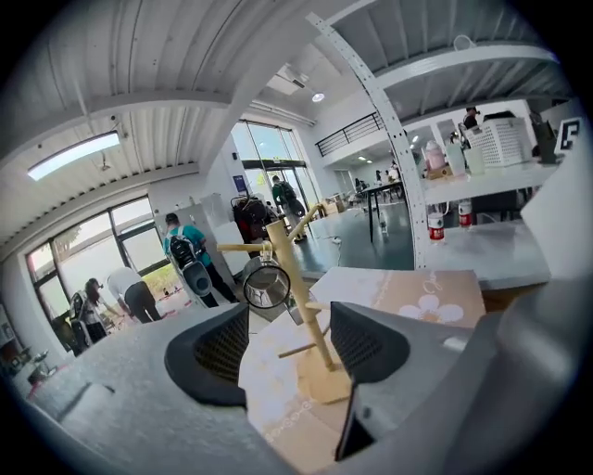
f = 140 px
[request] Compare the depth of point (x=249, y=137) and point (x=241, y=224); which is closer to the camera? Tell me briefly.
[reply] Weighing point (x=249, y=137) against point (x=241, y=224) for camera distance, the nearer is point (x=241, y=224).
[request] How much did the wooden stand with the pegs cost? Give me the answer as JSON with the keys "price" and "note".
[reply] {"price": null, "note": "The photo doesn't show what the wooden stand cost, so I can't tell."}
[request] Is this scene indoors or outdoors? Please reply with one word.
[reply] Indoors
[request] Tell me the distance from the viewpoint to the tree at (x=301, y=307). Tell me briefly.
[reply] From the lens, the tree at (x=301, y=307) is about 0.19 m away.
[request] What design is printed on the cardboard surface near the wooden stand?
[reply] It has a white flower printed on a light brown background.
